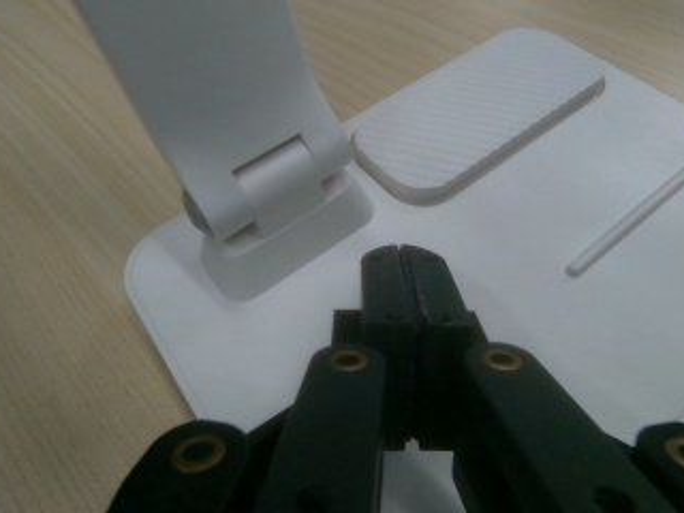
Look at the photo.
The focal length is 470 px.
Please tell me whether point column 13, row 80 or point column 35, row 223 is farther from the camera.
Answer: point column 13, row 80
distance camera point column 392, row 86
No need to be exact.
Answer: 0.19 m
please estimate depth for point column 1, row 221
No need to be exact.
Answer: 0.17 m
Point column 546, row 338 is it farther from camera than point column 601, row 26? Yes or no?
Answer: no
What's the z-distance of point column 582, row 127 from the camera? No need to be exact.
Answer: 0.14 m
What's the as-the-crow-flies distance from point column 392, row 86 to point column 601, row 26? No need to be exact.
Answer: 0.10 m
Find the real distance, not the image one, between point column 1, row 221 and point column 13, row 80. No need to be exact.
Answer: 0.09 m
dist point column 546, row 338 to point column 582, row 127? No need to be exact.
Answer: 0.07 m
